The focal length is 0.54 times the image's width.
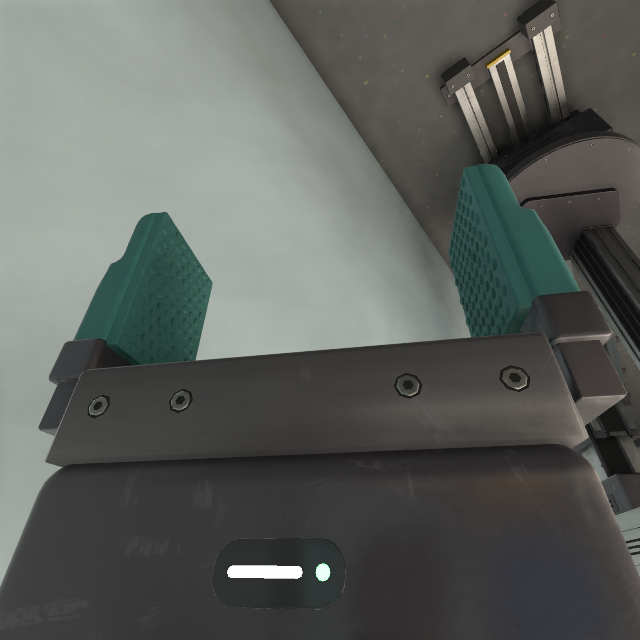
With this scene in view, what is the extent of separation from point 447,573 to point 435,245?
1.53 m

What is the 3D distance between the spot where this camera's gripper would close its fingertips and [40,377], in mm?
173

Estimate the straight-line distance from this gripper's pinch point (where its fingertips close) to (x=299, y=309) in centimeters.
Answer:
30.4

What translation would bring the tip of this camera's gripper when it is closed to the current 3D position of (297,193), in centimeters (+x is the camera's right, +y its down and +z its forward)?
(-3.4, -16.8, 42.9)

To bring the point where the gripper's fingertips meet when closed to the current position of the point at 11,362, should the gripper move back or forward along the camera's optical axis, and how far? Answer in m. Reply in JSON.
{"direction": "forward", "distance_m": 0.056}

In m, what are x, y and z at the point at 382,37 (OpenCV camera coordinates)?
(0.162, -0.732, 0.921)

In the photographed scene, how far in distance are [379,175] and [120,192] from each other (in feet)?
3.21

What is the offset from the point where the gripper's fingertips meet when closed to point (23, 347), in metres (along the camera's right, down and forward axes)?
(-0.157, 0.045, 0.062)

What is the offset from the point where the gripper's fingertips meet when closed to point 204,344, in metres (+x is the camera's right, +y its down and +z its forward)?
(-0.093, 0.051, 0.163)

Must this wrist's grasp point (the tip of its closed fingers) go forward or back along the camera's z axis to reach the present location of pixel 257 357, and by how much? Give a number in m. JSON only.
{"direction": "back", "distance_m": 0.056}

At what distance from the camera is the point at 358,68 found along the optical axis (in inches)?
38.39

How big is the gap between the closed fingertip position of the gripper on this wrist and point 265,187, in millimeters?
388

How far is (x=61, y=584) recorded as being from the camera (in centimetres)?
5.4

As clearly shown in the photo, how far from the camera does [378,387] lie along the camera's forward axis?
0.209ft

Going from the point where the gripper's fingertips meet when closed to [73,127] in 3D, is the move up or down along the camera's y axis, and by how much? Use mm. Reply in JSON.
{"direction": "up", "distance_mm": 115}

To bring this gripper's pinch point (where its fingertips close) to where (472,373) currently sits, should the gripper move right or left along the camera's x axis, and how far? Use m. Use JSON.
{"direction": "right", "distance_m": 0.028}

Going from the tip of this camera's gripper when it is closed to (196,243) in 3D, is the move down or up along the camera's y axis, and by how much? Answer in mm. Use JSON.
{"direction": "up", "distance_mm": 40}

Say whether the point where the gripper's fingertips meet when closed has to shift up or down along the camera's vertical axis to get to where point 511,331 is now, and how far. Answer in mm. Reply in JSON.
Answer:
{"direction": "down", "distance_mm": 33}

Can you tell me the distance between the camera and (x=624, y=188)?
999 mm

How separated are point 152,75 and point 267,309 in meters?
0.27
